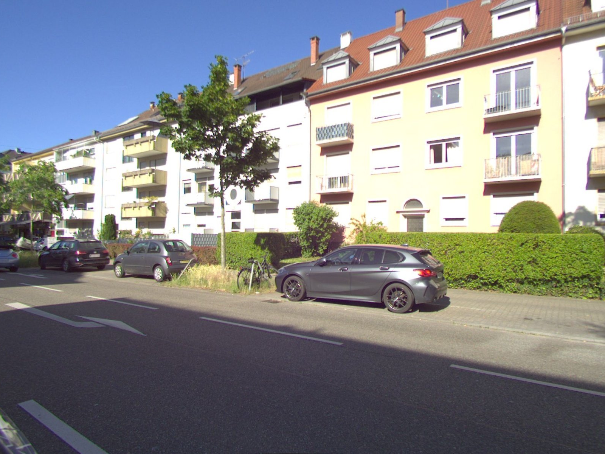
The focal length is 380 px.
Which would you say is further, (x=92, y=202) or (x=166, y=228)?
(x=92, y=202)

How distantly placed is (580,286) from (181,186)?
2848 centimetres

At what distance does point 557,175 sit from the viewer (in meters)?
16.9

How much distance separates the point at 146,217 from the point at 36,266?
13.6m

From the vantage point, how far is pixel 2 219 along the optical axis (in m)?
50.6

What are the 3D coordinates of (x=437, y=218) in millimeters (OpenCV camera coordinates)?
(6987, -448, 19748)

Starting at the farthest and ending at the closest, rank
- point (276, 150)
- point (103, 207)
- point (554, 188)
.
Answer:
point (103, 207) > point (554, 188) > point (276, 150)

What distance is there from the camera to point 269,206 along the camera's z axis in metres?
26.2

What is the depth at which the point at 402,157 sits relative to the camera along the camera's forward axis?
20.9 m

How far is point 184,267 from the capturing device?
13.0 meters

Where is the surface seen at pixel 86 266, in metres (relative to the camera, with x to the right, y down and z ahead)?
(-9.84, 1.73, 16.90)

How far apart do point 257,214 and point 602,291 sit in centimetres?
2034

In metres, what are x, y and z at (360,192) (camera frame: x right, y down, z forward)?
(3.38, -1.99, 22.30)

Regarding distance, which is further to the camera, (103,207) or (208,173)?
(103,207)

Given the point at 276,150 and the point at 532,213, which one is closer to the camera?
the point at 276,150

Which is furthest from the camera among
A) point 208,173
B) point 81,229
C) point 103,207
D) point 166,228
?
point 81,229

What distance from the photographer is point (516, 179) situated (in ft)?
56.0

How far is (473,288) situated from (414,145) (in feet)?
35.3

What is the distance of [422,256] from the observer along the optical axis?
8238 mm

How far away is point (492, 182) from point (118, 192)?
109 ft

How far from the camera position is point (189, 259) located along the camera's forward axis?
14097 millimetres

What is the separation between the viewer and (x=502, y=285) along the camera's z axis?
11328mm

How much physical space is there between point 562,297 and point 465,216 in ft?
29.8
